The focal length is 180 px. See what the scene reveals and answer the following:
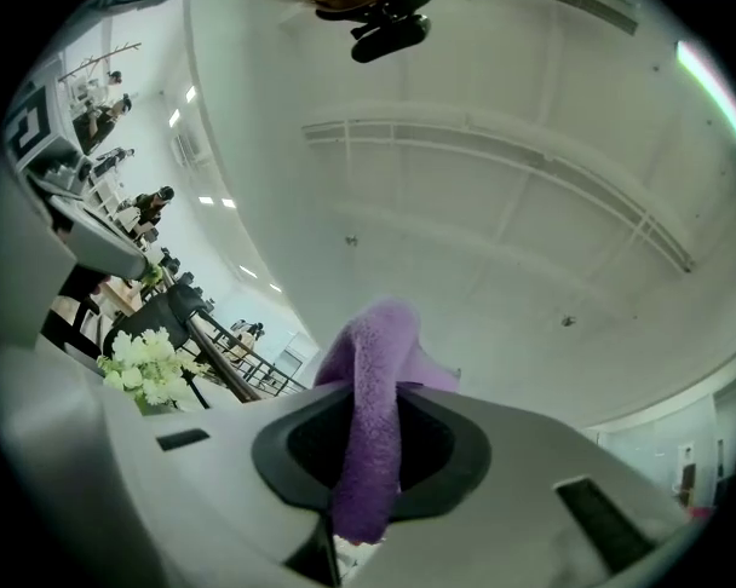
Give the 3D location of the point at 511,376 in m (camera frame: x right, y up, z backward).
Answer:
(3.489, -2.063, -3.549)

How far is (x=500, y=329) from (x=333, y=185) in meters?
3.94

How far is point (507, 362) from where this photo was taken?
132.25 inches

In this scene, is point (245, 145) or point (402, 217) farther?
point (402, 217)

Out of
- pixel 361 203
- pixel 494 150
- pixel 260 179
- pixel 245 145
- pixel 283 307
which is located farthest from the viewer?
pixel 283 307

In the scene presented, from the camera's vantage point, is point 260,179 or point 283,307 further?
point 283,307

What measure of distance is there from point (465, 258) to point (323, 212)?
243.0cm

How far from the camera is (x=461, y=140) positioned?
1.39 meters

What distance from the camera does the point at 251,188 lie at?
1963 millimetres

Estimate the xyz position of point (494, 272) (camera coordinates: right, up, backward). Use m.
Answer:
(1.852, 0.307, -2.339)

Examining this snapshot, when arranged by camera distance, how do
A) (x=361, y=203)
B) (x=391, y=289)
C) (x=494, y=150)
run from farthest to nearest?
(x=391, y=289) → (x=361, y=203) → (x=494, y=150)

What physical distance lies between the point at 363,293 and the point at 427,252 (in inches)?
83.86

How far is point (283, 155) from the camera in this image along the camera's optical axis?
6.564 ft

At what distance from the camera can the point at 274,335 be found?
5925 mm

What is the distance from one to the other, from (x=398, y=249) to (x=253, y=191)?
233.9 centimetres

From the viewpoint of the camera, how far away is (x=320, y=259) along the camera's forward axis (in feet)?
11.44

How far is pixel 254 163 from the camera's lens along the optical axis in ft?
5.93

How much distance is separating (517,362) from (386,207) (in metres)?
4.17

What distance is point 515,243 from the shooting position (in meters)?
1.91

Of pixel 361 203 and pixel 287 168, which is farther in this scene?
pixel 361 203

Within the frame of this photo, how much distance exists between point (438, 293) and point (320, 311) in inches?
106.63

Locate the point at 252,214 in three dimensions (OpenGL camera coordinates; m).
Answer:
(-1.601, 1.081, -2.184)

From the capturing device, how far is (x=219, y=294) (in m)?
6.76
